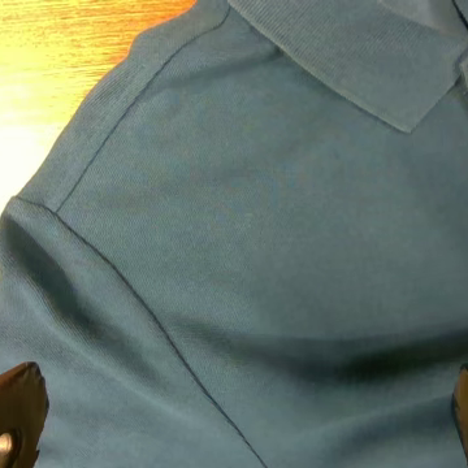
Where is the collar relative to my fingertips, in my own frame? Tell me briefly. It's 0.057 metres to the right, 0.061 metres up and 0.135 metres forward.
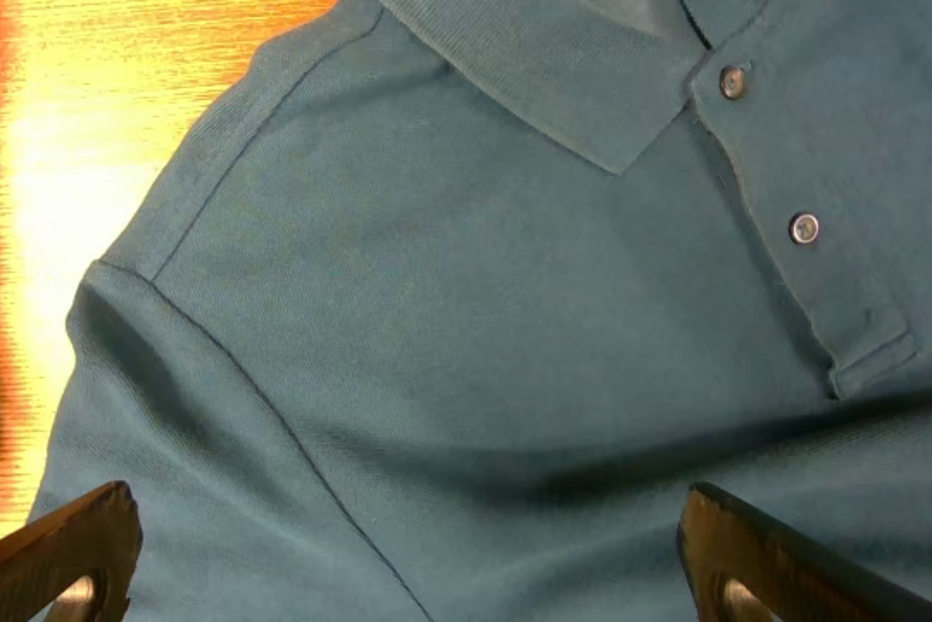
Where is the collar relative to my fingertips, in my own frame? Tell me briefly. It's 0.054 metres to the right, 0.063 metres up and 0.131 metres forward.
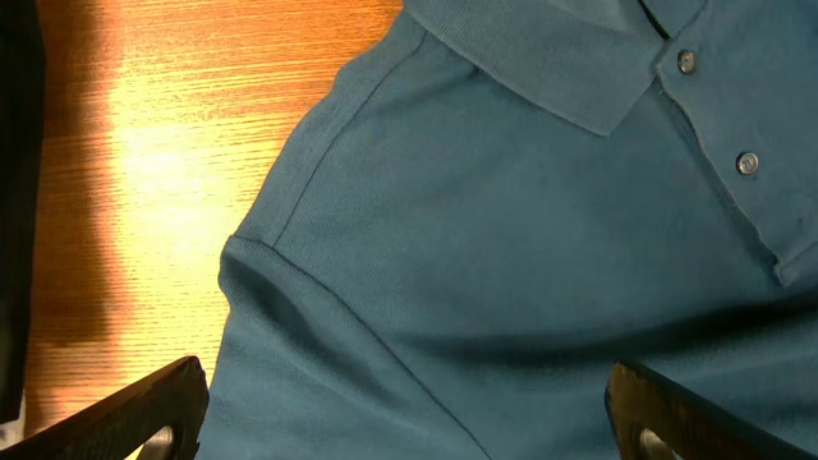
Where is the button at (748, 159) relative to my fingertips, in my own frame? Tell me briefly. It's 0.173 metres to the right, 0.013 metres up and 0.133 metres forward.
